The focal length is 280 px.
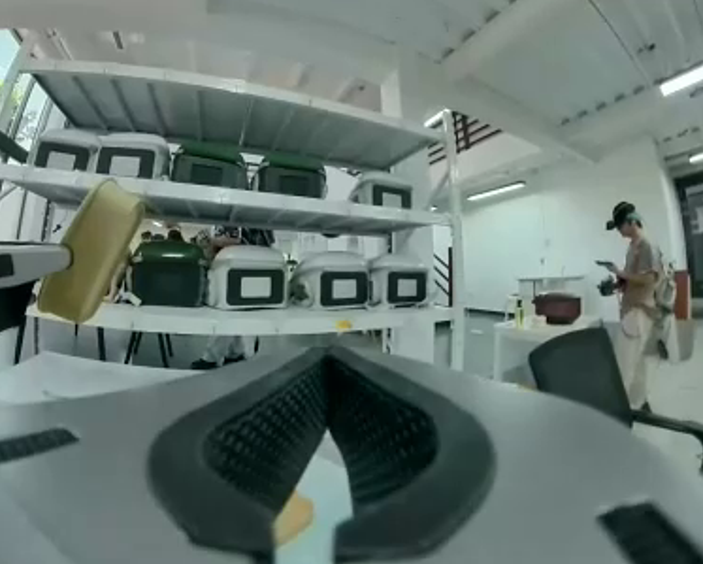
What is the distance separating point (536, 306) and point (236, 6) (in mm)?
3024

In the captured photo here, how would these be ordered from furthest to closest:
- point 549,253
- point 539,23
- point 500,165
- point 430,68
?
point 549,253 → point 500,165 → point 430,68 → point 539,23

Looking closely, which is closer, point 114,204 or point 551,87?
point 114,204

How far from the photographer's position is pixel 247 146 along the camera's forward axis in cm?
135.0

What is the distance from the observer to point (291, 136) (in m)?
1.230

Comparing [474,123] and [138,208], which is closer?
[138,208]

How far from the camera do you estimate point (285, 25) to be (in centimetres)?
129.3

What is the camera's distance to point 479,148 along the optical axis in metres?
3.860

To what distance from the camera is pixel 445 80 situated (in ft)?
6.153

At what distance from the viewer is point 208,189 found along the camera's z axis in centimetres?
79.3

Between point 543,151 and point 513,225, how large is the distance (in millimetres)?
1590

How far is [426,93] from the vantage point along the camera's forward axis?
1.814 m

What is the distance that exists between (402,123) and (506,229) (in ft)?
14.126

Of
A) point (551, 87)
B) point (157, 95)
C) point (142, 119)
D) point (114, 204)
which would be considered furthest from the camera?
point (551, 87)

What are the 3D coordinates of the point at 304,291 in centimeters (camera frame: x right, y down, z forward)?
(-19.6, 4.3, 119.3)

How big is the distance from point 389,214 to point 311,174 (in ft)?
1.172

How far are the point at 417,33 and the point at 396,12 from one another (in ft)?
0.844

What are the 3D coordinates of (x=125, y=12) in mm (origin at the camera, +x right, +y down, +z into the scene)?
(-1352, -1502, 861)

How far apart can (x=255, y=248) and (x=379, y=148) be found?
0.829 meters

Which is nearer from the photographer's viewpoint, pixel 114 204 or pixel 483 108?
pixel 114 204

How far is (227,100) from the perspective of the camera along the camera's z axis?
0.885 m

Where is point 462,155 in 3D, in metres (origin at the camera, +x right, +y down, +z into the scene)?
(1.868, -1.978, 4.169)

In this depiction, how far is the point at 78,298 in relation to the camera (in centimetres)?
21.3
